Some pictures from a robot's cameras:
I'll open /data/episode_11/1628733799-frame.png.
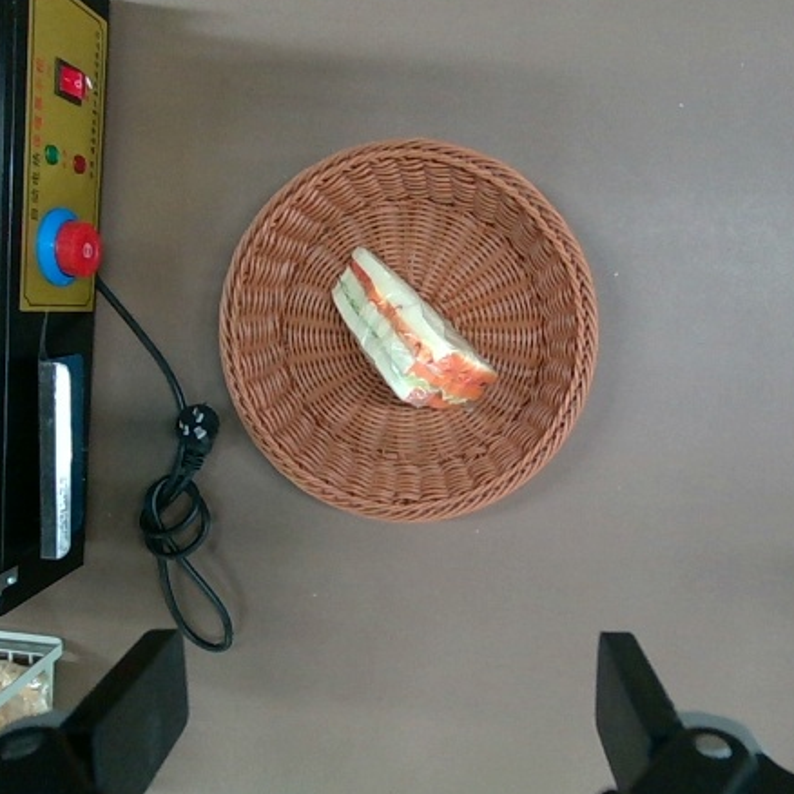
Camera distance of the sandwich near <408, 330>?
48.5 centimetres

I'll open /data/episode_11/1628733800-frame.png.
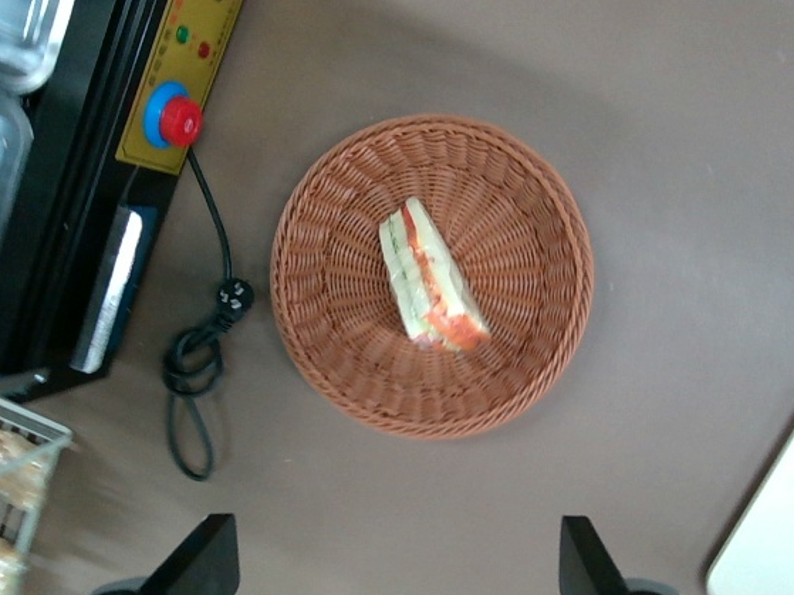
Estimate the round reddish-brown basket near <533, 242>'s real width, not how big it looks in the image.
29.2 centimetres

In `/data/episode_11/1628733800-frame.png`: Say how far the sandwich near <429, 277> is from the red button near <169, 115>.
26.0 centimetres

